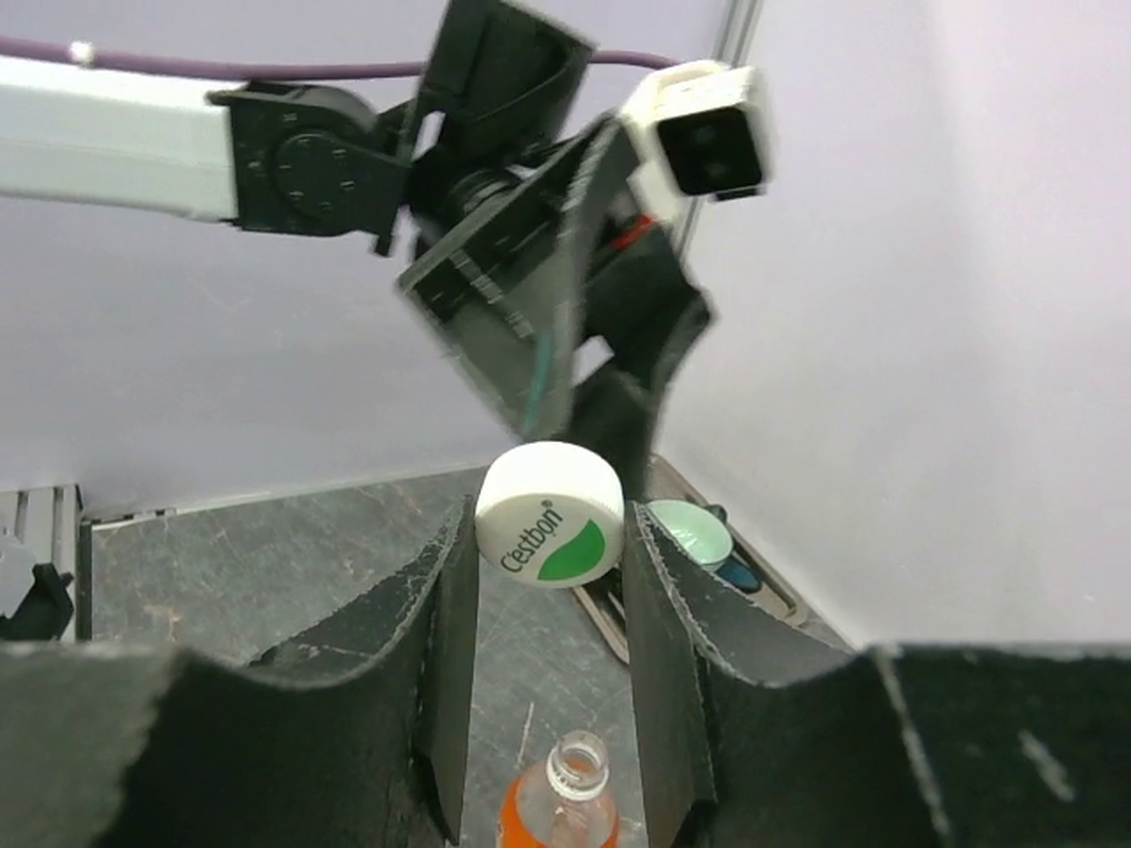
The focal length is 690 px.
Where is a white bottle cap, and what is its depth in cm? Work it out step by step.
Position in the image: (552, 499)
Edges: (476, 514), (622, 514)
Span in pixels = 622 - 476 = 146 px
Physical span ≈ 2.8 cm
Distance = focal length * physical span / span in pixels = 690 * 2.8 / 146 = 13.2 cm
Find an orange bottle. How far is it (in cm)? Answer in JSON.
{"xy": [559, 804], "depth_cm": 33.7}
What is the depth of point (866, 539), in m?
0.764
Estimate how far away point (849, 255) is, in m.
0.748
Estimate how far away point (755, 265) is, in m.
0.858
